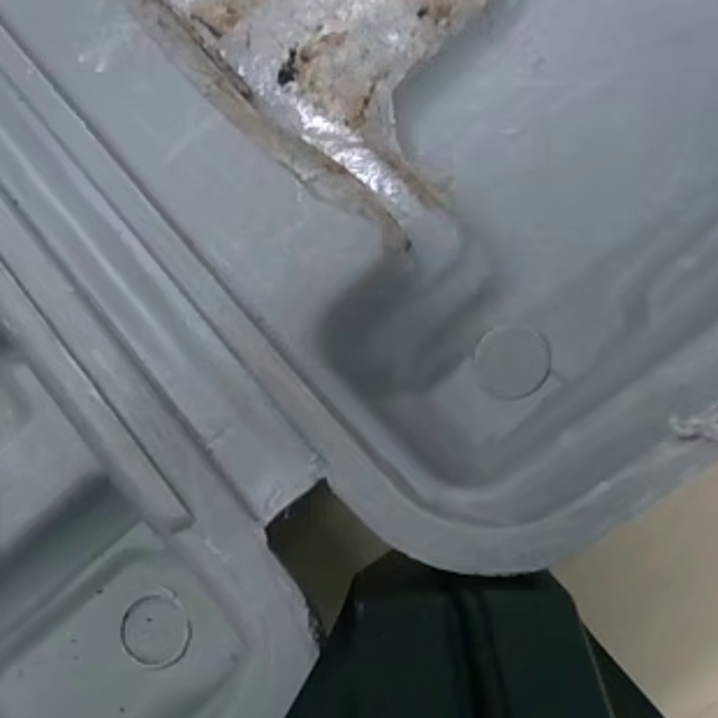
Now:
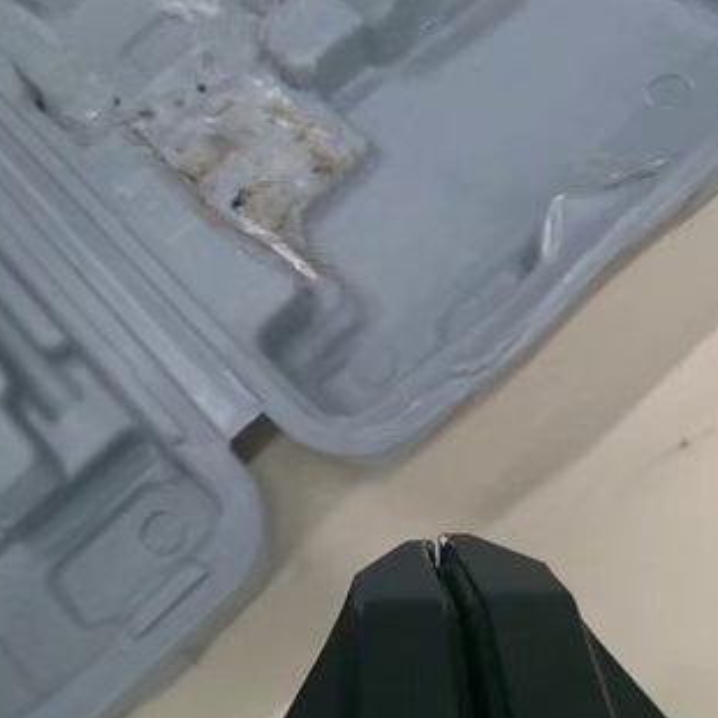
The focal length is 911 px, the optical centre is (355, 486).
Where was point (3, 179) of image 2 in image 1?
out of view
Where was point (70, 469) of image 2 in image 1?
[5, 536]
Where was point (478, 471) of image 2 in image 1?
[673, 559]
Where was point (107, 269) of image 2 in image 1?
[66, 201]
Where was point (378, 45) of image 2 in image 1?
out of view
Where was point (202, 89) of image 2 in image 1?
out of view
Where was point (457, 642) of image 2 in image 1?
on the gripper
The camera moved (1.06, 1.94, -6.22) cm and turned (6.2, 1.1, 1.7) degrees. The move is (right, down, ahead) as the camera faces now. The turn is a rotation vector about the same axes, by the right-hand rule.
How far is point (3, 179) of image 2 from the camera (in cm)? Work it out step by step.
Match in image 1: out of view, so can't triangulate
Depth ≈ 16.9 cm
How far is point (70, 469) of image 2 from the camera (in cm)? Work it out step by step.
Match in image 1: (5, 536)
Lens distortion: small
With the camera's turn undone = (5, 536) rotated by (-6.2, -1.1, -1.7) degrees = (-17, 648)
Shift in y = 648 - 469 = 179 px
Pixels from centre = 648 - 486 = 162 px
Depth = (focal length * move down - pixels from centre * move ahead) / shift = (911 * 1.94 - 162 * (-6.22)) / 179 = (1767.34 - (-1007.64)) / 179 = 2774.98 / 179 = 15.5 cm
